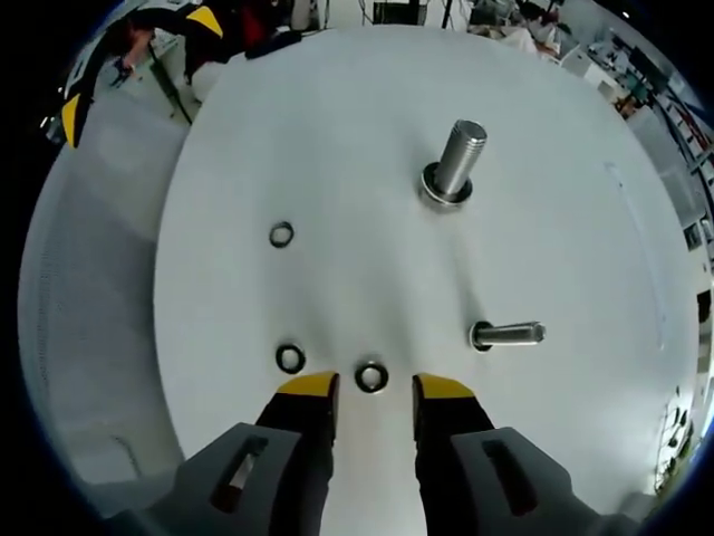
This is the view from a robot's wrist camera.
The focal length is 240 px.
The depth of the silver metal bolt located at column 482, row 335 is 11.9 cm.
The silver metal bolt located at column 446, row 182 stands 6.4 cm high.
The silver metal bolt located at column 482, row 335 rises 5.8 cm from the tabletop.
